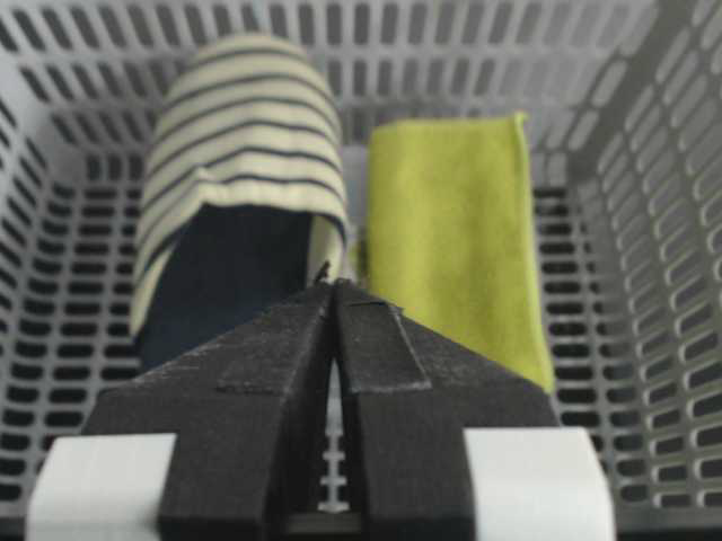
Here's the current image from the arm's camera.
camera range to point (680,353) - 404 millimeters
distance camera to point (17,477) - 439 millimeters
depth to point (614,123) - 487 millimeters
